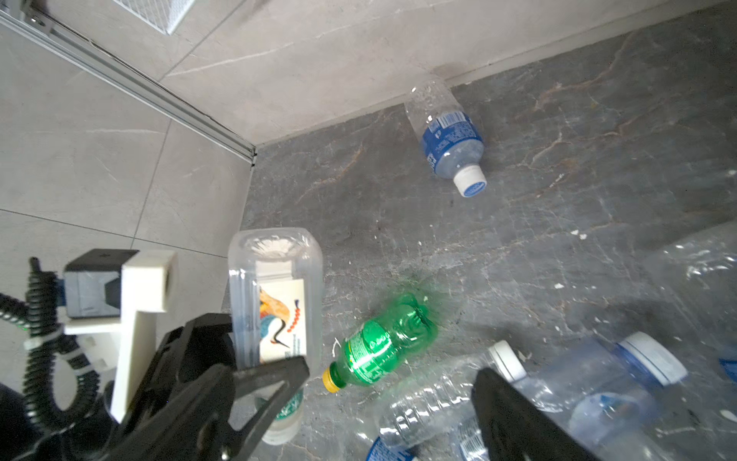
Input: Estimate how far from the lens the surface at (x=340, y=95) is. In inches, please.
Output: 19.2
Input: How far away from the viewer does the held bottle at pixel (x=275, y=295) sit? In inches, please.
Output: 6.4
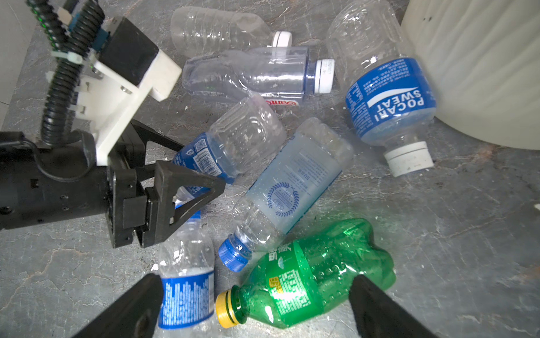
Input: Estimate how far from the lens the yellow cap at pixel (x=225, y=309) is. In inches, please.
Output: 7.2
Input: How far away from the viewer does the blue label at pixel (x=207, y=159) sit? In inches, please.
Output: 8.0
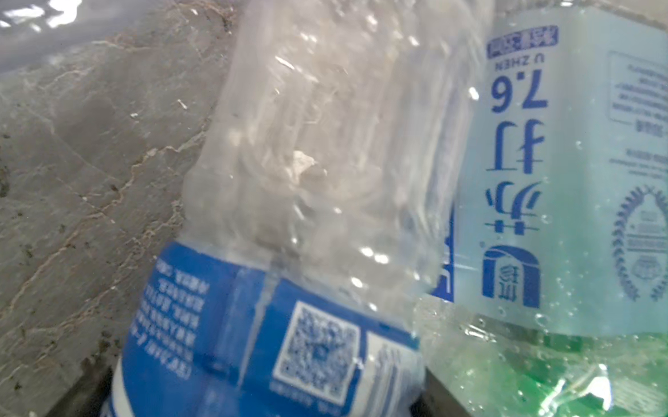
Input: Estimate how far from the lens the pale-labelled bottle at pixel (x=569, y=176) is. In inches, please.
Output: 4.3
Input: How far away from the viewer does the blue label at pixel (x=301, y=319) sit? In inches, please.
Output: 2.5
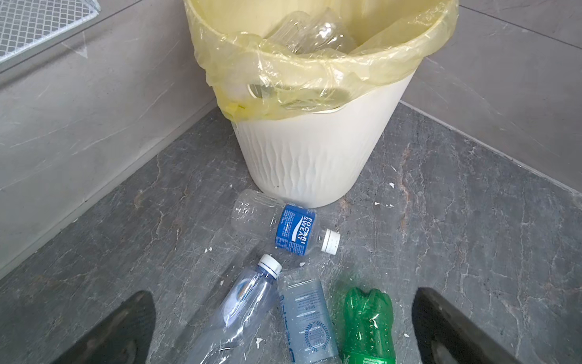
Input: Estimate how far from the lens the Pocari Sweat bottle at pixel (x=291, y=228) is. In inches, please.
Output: 15.1
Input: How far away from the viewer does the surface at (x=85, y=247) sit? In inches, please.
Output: 16.9
